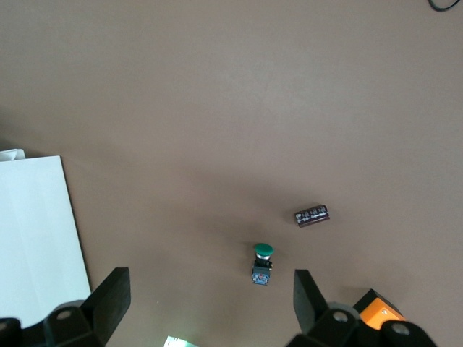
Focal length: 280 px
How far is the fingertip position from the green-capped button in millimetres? 421
